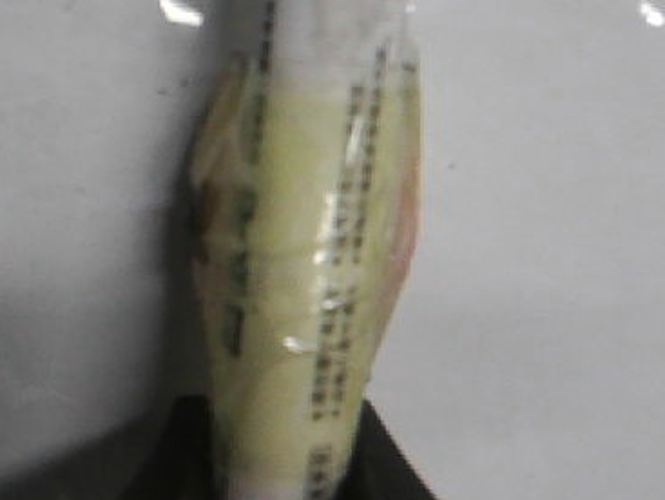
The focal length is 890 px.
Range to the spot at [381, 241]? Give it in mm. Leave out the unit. 90
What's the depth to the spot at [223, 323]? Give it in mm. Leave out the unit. 90
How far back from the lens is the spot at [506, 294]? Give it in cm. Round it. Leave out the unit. 13
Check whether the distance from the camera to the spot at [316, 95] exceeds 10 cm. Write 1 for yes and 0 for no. 0
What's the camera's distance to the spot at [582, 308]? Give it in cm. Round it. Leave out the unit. 13
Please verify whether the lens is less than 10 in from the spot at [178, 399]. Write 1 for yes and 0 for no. 1
